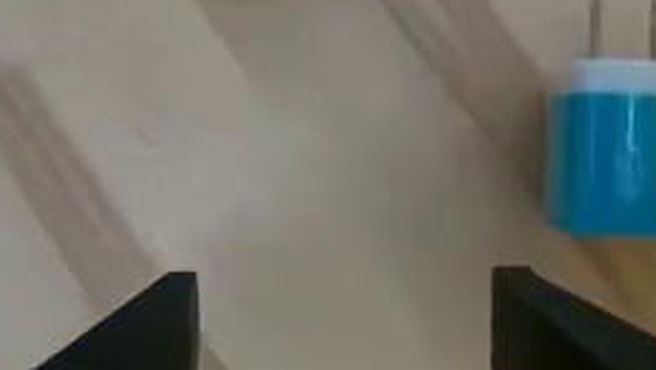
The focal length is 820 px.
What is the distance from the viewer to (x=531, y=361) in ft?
0.306

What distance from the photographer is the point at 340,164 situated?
19.7 cm

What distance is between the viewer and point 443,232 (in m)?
0.195

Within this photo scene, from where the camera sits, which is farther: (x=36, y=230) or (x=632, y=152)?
(x=36, y=230)

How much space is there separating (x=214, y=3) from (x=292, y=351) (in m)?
0.086

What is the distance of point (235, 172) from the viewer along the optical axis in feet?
0.653

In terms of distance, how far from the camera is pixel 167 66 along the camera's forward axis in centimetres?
20.1

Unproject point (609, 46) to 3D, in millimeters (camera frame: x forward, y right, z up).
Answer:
(192, 65, 32)

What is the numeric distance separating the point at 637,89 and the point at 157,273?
0.382 ft

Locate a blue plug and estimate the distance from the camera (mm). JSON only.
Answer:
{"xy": [622, 142], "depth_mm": 165}

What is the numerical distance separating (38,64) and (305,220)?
7.8cm

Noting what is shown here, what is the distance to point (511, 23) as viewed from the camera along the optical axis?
7.63 inches

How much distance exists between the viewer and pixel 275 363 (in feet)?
0.650

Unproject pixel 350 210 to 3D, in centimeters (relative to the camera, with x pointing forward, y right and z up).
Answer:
(19.7, 0.5, -0.6)

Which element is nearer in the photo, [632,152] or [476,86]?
[632,152]

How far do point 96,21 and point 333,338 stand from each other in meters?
0.098

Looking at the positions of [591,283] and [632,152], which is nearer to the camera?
[632,152]

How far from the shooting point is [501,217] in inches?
7.63
